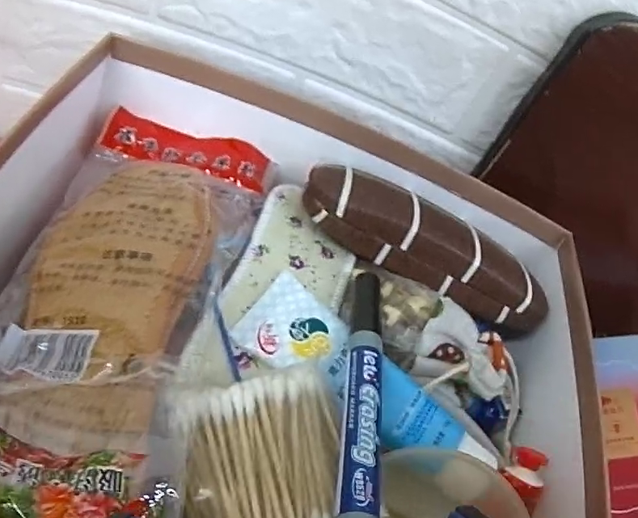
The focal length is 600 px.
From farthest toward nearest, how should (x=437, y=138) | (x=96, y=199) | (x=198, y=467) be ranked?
(x=437, y=138), (x=96, y=199), (x=198, y=467)

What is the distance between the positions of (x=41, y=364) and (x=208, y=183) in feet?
0.474

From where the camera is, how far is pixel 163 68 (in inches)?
12.81

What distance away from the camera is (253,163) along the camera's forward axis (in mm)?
347

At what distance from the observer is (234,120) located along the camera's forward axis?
343 millimetres

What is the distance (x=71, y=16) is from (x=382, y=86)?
19.2 cm

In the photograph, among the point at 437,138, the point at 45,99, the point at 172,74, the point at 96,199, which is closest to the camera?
the point at 45,99

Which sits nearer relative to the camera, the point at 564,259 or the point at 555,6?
the point at 555,6

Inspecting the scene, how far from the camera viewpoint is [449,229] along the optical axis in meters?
0.323

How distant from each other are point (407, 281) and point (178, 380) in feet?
0.453

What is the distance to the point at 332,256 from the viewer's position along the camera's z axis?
31.5 centimetres

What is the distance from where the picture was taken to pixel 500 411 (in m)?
0.320

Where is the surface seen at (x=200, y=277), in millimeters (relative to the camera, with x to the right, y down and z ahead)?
(-52, 7, 262)

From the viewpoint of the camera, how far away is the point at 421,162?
344 mm

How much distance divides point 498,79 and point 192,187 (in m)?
0.183

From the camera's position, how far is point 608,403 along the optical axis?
362 millimetres

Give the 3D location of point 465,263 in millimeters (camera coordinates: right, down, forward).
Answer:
(78, 1, 316)

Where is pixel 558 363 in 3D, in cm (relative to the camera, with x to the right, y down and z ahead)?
(13.2, 5.3, 31.2)

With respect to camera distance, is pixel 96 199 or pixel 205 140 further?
pixel 205 140

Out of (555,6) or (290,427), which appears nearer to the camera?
(290,427)

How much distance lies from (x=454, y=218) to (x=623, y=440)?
180mm

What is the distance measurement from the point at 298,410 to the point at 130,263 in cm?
9.4

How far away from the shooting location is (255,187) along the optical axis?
338mm
